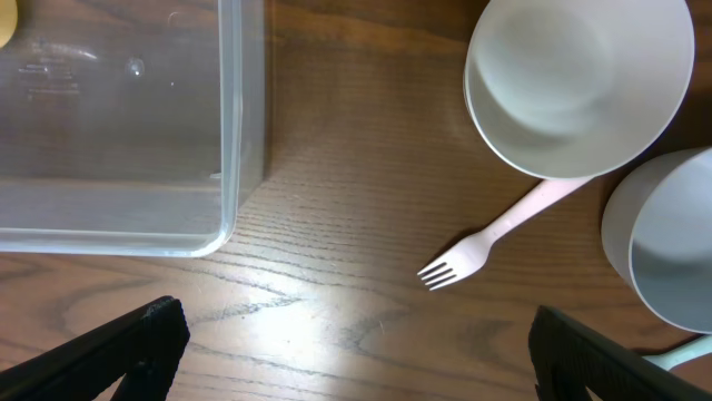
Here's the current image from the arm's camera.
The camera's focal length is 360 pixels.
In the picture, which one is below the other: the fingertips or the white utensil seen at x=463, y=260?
the fingertips
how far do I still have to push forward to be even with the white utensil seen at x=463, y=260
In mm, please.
144 mm
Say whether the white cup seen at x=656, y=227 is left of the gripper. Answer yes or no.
no
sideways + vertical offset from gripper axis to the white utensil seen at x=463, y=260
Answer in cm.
7.8 cm to the right; 7.5 cm down
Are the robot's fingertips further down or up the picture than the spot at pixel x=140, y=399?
up
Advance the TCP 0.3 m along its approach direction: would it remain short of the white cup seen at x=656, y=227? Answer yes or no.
no
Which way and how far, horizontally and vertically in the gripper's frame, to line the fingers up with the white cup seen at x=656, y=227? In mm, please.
217 mm to the right; 54 mm down
